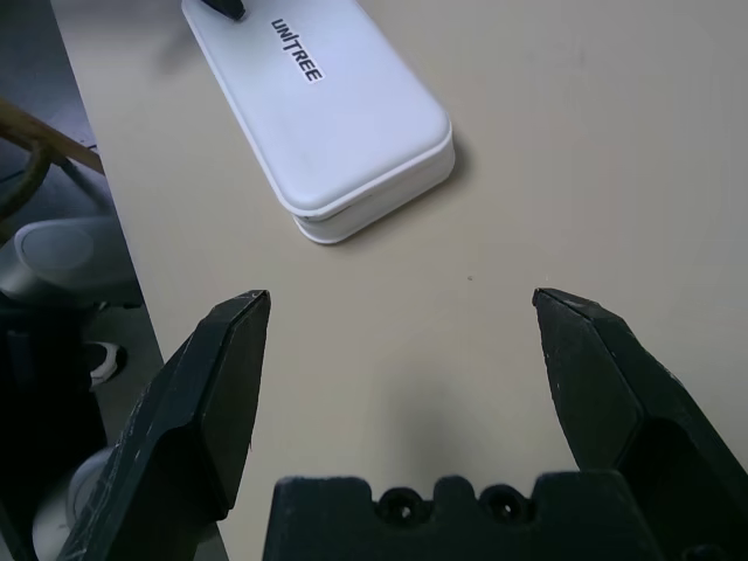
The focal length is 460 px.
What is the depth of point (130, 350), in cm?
111.9
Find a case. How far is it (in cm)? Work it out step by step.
Location: (346, 131)
Endpoints: (243, 129), (394, 51)
Apparent size = √((394 - 243)² + (129 - 51)²) = 170 px
Real size ≈ 8.6 cm
Depth = focal length × real size / apparent size = 460 × 8.6 / 170 = 23.3 cm
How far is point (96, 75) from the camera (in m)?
0.313
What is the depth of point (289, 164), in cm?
21.7
